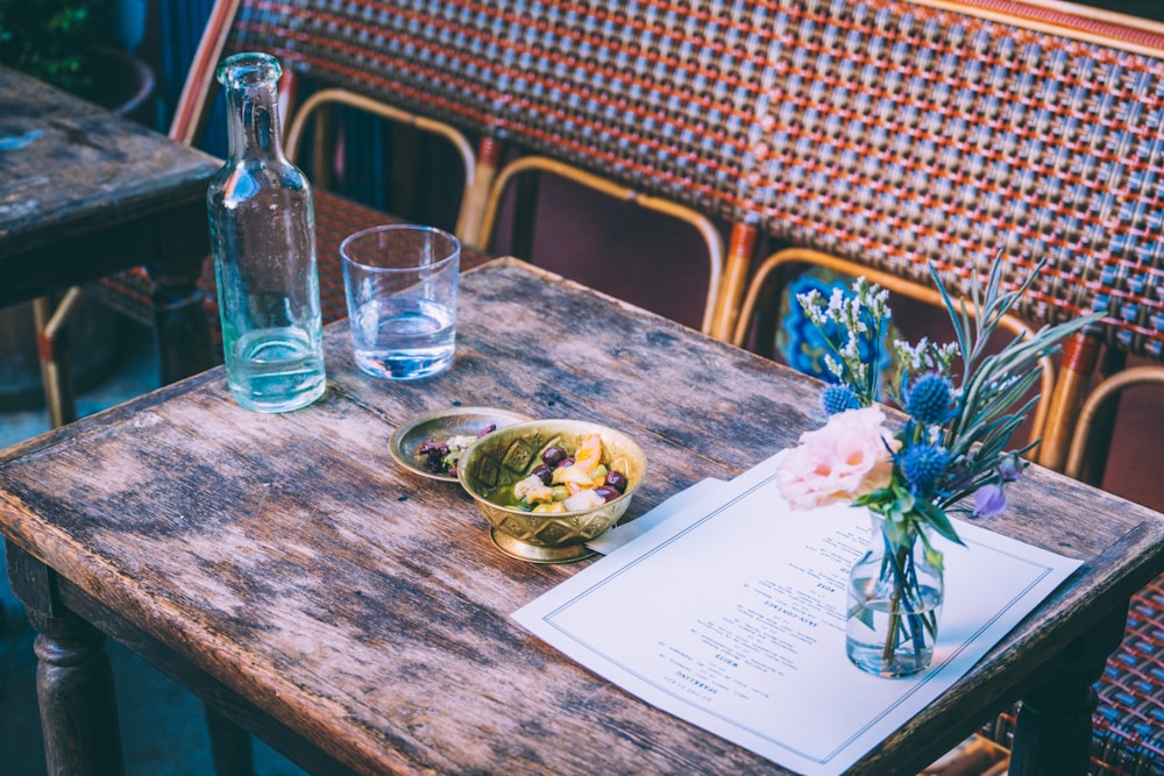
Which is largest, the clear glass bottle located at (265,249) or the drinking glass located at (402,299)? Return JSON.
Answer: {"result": "clear glass bottle"}
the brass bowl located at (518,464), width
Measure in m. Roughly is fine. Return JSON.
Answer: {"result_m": 0.1}
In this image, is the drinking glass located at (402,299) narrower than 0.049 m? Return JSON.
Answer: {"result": false}
